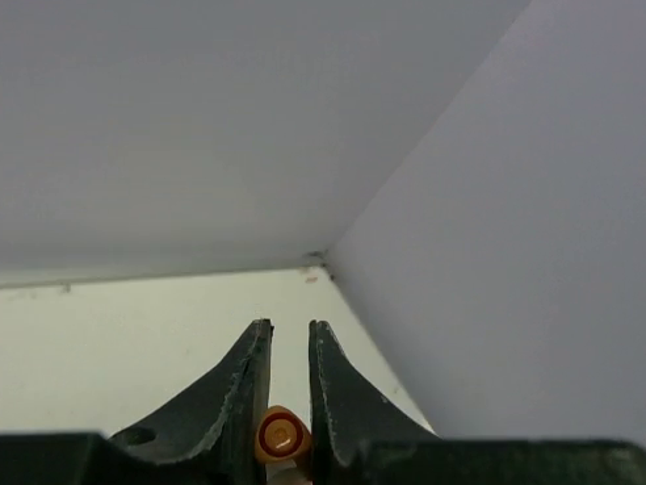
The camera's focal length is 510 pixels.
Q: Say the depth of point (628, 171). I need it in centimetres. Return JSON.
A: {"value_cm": 64.5}
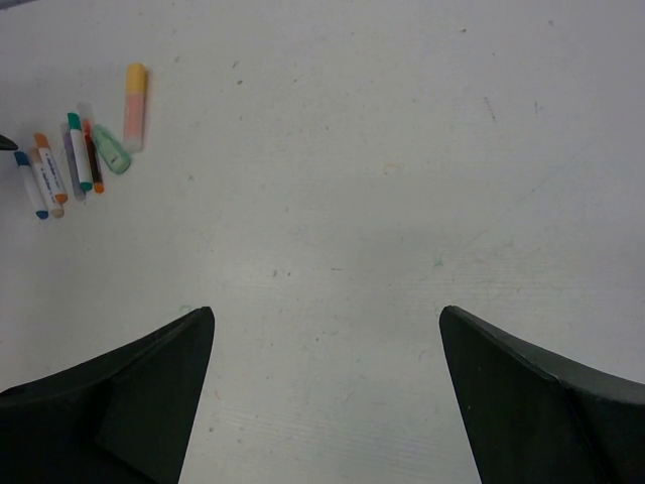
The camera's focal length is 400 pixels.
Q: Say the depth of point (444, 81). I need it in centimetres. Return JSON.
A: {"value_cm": 37.8}
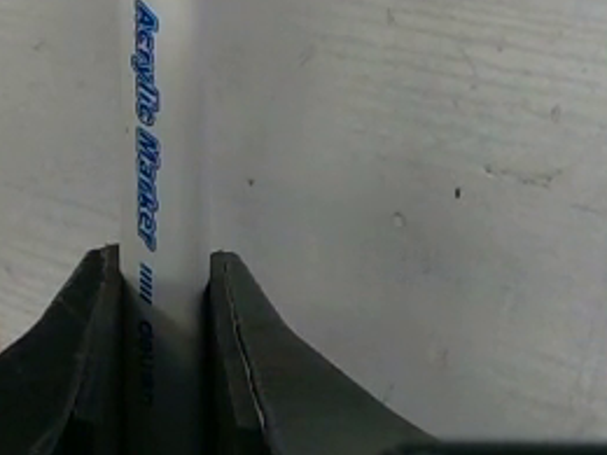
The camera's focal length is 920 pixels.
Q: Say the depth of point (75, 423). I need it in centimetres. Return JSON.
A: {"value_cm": 8.3}
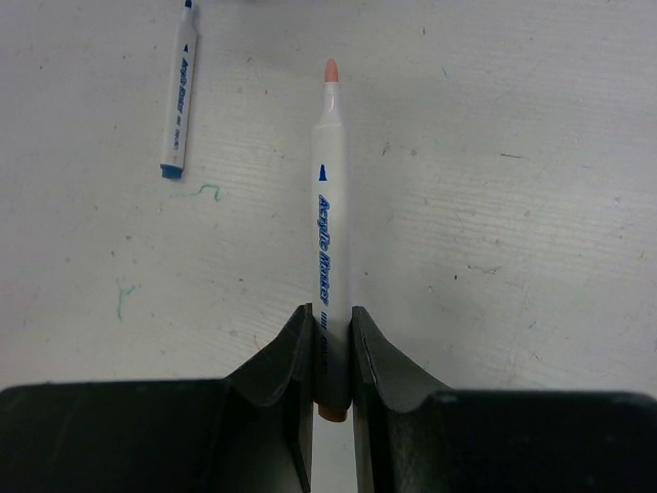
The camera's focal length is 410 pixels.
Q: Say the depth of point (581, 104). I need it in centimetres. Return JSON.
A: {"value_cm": 19.3}
